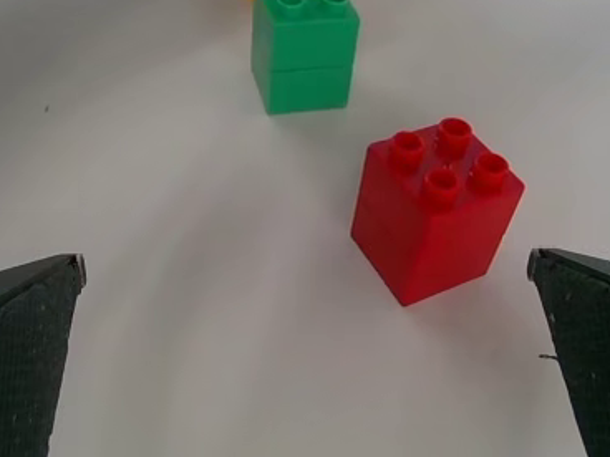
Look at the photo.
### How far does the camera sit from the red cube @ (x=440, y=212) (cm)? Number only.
17.1

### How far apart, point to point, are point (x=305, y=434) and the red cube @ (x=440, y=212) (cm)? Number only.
6.6

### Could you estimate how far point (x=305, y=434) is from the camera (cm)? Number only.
16.6

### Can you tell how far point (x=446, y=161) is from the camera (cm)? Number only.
18.6

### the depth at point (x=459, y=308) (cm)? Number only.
19.6

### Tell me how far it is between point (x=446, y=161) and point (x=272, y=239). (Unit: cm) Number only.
5.9

